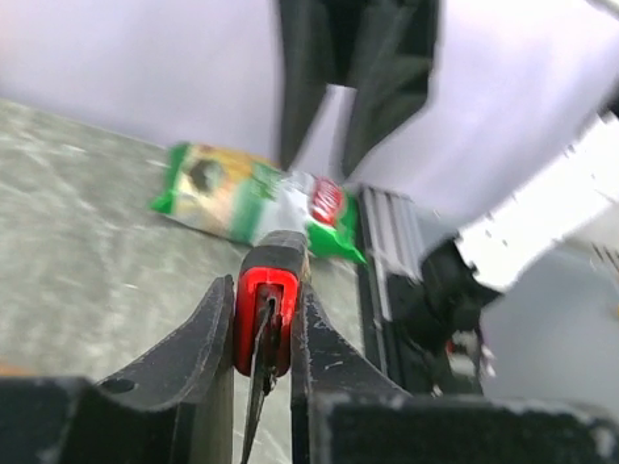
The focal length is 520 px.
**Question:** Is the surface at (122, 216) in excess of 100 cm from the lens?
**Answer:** no

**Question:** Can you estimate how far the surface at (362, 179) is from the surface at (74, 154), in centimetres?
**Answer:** ~44.4 cm

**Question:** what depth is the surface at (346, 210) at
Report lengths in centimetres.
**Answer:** ~67.5 cm

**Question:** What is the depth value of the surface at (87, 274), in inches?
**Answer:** ~21.4 in

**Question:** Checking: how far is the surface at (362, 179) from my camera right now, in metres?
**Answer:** ~0.862 m

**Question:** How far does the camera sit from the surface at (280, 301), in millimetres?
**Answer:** ~122 mm

